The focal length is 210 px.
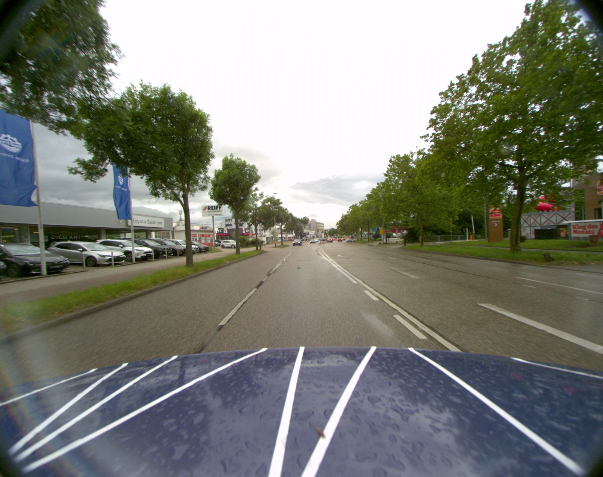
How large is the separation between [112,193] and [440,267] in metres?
19.6

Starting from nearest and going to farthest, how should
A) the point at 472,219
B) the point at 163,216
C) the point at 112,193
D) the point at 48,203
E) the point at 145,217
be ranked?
the point at 112,193
the point at 48,203
the point at 145,217
the point at 163,216
the point at 472,219

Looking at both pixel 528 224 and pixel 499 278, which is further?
pixel 528 224

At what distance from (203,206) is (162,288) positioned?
2377 cm

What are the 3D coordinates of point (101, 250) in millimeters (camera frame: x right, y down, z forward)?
(-13307, 662, 13999)

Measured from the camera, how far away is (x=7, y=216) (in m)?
12.4

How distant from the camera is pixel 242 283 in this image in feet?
27.2

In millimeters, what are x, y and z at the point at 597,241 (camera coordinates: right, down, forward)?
(19331, 17, 13897)

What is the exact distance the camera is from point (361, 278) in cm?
835

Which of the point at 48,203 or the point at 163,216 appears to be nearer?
the point at 48,203

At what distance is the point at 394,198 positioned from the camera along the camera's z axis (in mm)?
23300

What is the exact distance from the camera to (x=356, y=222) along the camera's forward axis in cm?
5573

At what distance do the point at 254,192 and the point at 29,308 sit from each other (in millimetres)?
20611

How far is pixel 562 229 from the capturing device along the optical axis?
20.4 m

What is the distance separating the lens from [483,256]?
1365 centimetres

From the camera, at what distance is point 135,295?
6.39m

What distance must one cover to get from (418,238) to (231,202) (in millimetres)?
33787

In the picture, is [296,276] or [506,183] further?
[506,183]

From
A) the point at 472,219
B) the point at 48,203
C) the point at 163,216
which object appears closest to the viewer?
the point at 48,203

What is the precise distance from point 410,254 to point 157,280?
62.4ft

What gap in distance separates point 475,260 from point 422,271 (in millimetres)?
6670

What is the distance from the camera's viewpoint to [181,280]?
863cm

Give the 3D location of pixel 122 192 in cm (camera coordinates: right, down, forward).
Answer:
(-1186, -314, 1389)
